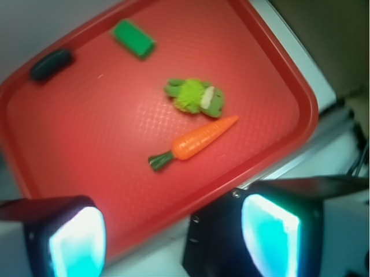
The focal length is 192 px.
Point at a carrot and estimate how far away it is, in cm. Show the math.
Location: (202, 139)
Endpoints: (151, 167), (237, 115)
Apparent span = sqrt((237 - 151)^2 + (167 - 115)^2) = 100 px
True span ≈ 12.7 cm
Distance = focal length * true span / apparent span = 192 * 12.7 / 100 = 24.4 cm
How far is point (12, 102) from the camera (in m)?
0.273
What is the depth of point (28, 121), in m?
0.270
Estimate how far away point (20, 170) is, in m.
0.258
